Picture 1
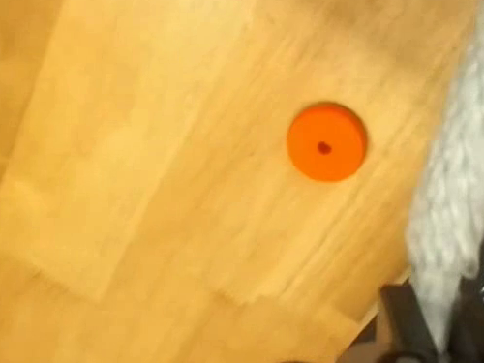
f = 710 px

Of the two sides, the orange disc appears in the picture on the right.
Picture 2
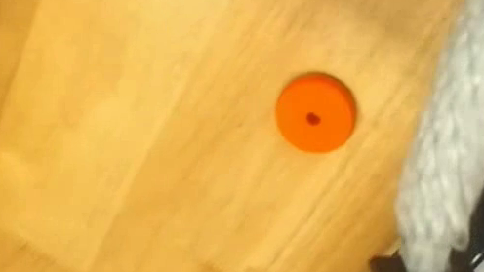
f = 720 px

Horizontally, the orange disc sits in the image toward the right.
